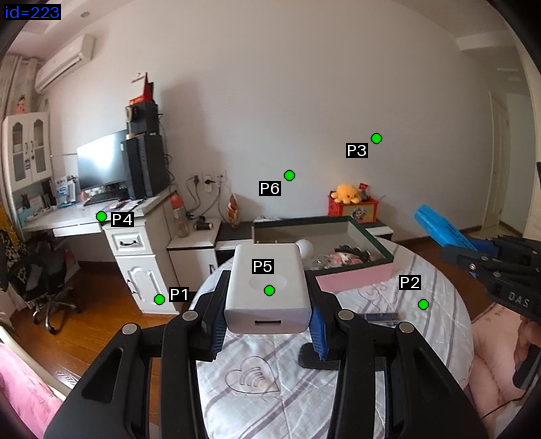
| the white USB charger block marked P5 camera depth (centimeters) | 9.1 |
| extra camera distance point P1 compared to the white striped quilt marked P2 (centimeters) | 80.8 |
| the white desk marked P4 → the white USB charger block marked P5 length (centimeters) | 116.8 |
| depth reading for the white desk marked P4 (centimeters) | 86.3 |
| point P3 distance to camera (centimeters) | 133.7 |
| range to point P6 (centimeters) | 140.4 |
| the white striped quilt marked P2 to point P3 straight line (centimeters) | 142.8 |
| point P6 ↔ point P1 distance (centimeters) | 117.8 |
